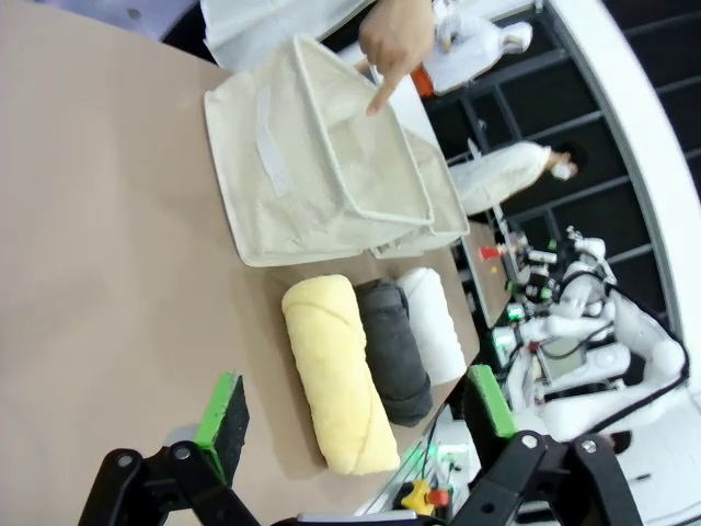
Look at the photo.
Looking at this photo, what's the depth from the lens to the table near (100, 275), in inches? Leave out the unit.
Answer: 10.2
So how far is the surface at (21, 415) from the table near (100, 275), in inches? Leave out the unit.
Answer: 4.8
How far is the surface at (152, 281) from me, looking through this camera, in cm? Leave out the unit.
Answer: 30.0
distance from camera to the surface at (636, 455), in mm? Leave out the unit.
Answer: 2649
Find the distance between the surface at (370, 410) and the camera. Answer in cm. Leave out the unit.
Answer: 39.0
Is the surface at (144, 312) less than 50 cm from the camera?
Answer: yes
